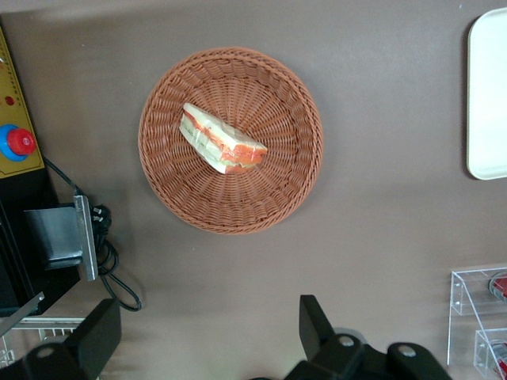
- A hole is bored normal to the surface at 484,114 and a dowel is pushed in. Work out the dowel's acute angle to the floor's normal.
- 1 degree
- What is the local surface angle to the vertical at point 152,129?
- 29 degrees
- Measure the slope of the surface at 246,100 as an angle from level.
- 3 degrees
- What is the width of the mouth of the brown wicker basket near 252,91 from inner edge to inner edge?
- 11in
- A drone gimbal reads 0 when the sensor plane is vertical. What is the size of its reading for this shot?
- 75 degrees
